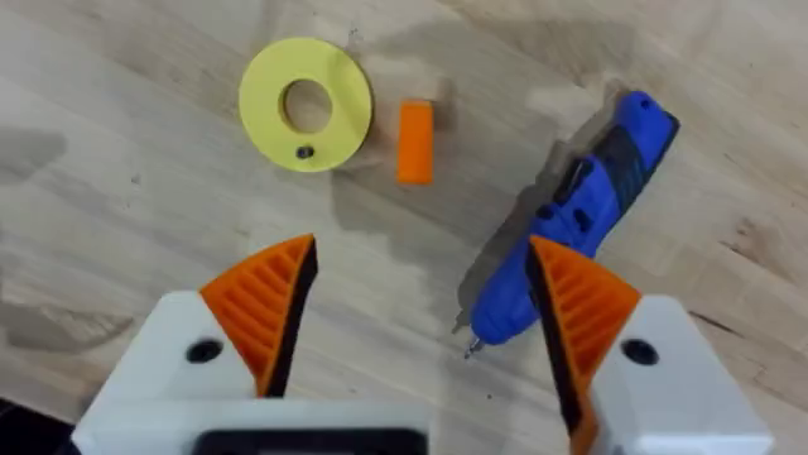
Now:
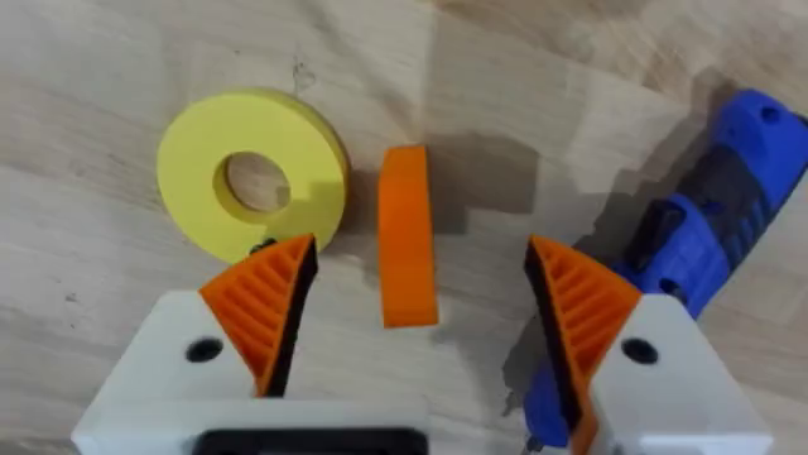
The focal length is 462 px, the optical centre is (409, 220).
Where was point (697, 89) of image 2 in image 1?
[607, 91]
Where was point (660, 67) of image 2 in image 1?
[586, 73]
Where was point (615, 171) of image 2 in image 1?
[552, 140]
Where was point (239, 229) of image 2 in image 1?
[289, 137]
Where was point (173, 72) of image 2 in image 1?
[266, 19]
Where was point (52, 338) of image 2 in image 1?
[108, 213]
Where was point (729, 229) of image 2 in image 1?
[618, 177]
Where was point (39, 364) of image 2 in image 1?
[89, 236]
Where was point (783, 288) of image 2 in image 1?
[659, 248]
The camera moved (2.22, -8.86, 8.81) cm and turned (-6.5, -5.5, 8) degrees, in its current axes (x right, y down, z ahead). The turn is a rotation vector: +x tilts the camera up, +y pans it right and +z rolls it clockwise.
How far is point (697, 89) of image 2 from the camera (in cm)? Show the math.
Same point in image 1: (607, 91)
Lens distortion: small
Without the rotation = (607, 91) rotated by (6.5, 5.5, -8) degrees = (646, -8)
Shift in y = -8 - 89 = -97 px
Pixels from centre = -8 - 220 = -228 px
Depth = (focal length × move down - pixels from centre × move ahead) / shift = (462 × (-8.86) - (-228) × 8.81) / (-97) = (-4093.32 - (-2008.68)) / (-97) = -2084.64 / (-97) = 21.5 cm
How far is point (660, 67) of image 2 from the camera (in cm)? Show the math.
Same point in image 1: (586, 73)
Lens distortion: small
Without the rotation = (586, 73) rotated by (6.5, 5.5, -8) degrees = (621, -24)
Shift in y = -24 - 67 = -91 px
Pixels from centre = -24 - 220 = -244 px
Depth = (focal length × move down - pixels from centre × move ahead) / shift = (462 × (-8.86) - (-244) × 8.81) / (-91) = (-4093.32 - (-2149.64)) / (-91) = -1943.68 / (-91) = 21.4 cm
